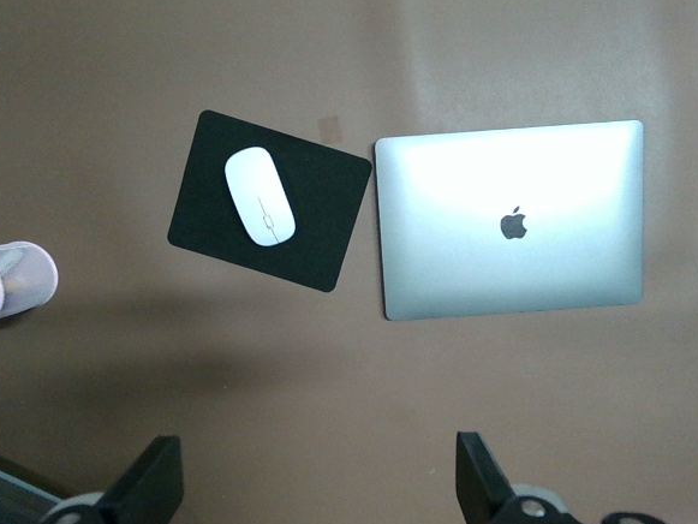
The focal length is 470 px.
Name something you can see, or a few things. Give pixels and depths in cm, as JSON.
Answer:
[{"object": "white mouse", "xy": [261, 197], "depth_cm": 51.9}, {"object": "closed silver-grey laptop", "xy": [512, 219], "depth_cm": 53.2}]

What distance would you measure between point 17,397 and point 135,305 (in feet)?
0.641

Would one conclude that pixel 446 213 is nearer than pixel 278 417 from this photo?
Yes

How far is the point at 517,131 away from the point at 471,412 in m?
0.337

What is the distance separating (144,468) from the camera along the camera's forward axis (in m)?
0.126

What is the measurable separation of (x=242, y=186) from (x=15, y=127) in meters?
0.277

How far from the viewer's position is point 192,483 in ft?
1.918

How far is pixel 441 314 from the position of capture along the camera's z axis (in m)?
0.548

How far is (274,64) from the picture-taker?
20.57 inches

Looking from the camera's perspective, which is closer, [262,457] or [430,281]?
[430,281]

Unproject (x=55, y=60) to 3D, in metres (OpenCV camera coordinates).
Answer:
(-0.332, -0.228, 0.526)

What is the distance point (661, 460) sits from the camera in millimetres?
570

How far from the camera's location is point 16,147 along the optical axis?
1.767 feet

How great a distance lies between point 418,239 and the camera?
1.762 feet

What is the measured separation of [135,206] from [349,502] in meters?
0.450

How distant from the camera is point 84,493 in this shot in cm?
58.8

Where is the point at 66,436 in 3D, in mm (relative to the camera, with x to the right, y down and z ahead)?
(-356, 221, 580)
